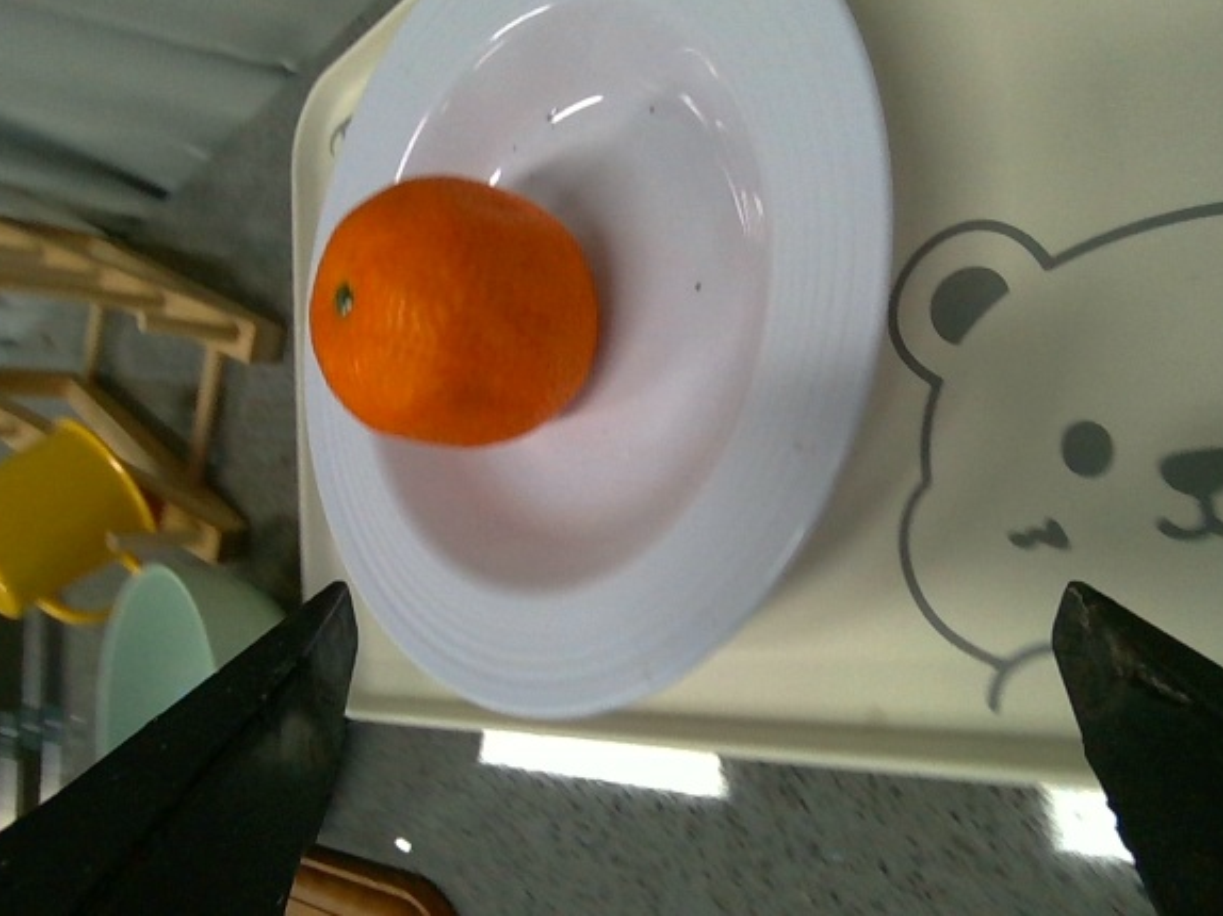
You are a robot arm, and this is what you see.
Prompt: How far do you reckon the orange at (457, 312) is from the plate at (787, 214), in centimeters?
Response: ~7.6 cm.

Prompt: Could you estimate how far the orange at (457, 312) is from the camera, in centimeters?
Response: ~19.3 cm.

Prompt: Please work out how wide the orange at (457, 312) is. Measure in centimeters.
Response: ~7.2 cm.

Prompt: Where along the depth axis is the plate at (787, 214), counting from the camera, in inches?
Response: ~7.0 in.

